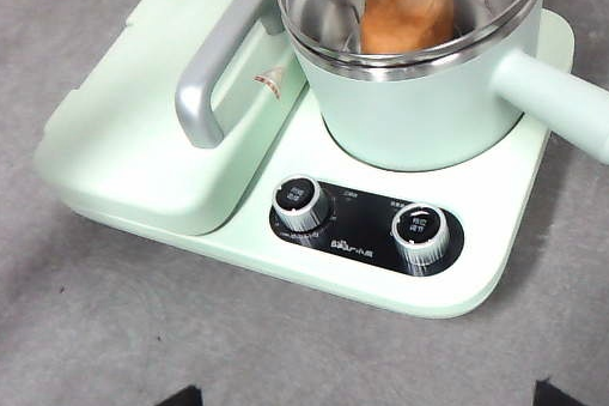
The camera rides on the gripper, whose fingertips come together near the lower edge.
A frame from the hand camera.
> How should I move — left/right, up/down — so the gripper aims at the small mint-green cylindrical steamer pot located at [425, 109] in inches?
Right: 1.3 inches, then up: 1.9 inches
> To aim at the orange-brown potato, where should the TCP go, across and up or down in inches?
Right: 0.9 inches, then up: 3.7 inches
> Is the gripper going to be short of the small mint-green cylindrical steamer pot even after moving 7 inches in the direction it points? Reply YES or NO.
YES
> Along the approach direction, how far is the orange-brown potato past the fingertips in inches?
Roughly 9.5 inches
